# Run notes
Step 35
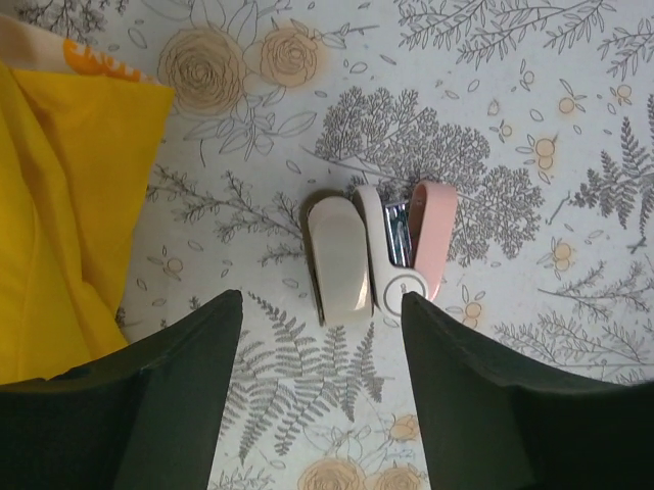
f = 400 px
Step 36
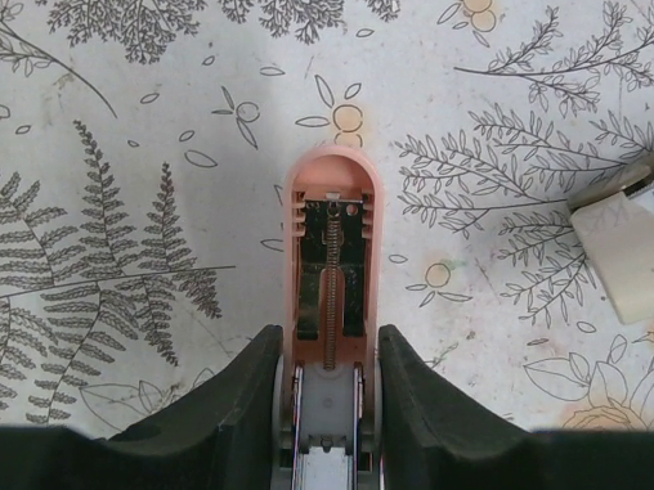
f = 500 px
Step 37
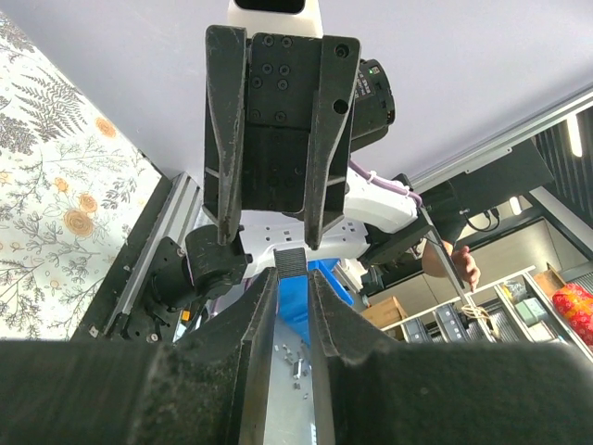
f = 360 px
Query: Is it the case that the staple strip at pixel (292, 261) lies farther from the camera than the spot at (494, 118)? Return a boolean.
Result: False
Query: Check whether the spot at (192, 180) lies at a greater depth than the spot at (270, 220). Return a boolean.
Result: True
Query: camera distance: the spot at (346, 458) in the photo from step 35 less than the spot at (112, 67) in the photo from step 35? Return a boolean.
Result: False
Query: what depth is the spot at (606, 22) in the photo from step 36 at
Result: 17.7 cm
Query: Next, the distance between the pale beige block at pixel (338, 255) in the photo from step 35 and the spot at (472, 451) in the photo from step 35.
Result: 9.8 cm
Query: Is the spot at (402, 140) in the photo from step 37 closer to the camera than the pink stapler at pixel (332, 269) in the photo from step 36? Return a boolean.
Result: False
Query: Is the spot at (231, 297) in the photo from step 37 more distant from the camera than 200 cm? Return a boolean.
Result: False
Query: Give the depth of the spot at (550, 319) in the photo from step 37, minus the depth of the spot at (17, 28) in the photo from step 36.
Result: 311.0 cm
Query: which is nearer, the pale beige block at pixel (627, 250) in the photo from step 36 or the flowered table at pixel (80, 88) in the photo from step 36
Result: The pale beige block
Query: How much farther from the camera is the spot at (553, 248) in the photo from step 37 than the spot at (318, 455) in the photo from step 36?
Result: 340.3 cm
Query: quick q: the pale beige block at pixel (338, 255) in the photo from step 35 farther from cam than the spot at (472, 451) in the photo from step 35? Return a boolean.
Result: True
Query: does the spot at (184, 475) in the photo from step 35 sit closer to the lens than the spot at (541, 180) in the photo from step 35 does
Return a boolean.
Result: True
